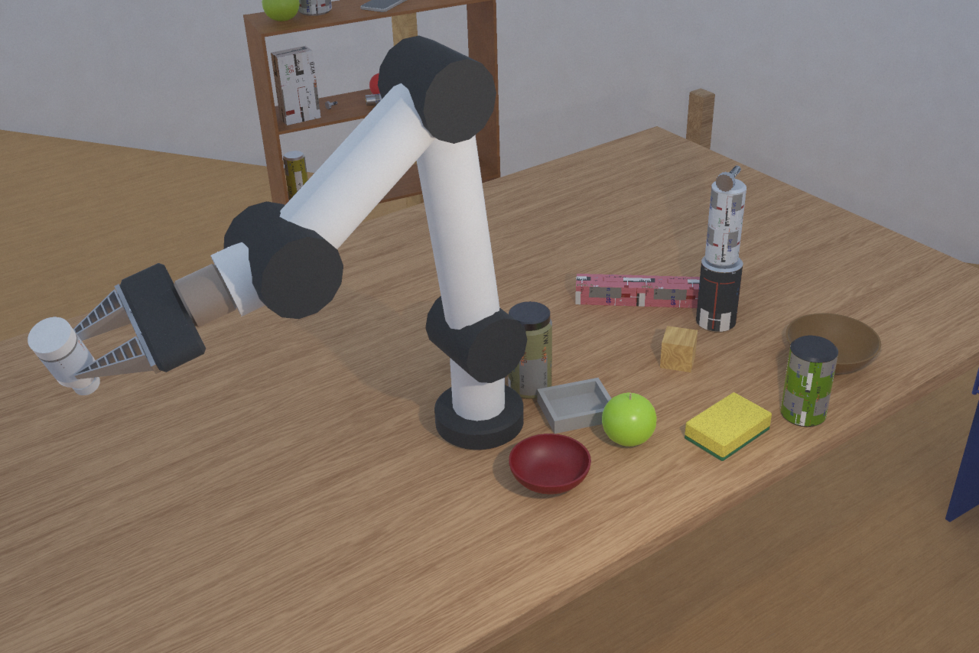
A string stretched from the bowl seen at (550,462) to the sponge seen at (727,426) would measure 0.26 m.
The depth at the block seen at (678,349) is 1.64 m.
The distance from the block seen at (678,349) to the can seen at (718,296) is 0.13 m.
The distance from the camera to the sponge seen at (727,426) comes out to 1.50 m.
The bowl seen at (550,462) lies at roughly 1.48 m from the camera.
Measured in 3D, the distance from pixel (345,254) to pixel (380,464) is 0.63 m.
